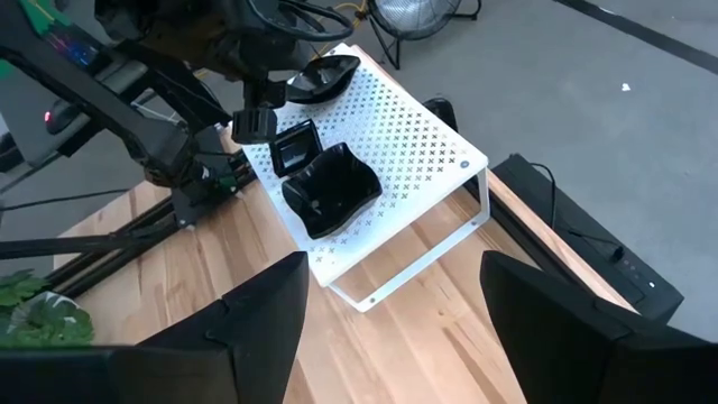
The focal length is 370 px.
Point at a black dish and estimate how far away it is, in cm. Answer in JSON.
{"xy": [334, 185], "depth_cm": 39.5}
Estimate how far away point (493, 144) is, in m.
1.556
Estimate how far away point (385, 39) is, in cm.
206.2
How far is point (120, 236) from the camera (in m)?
0.631
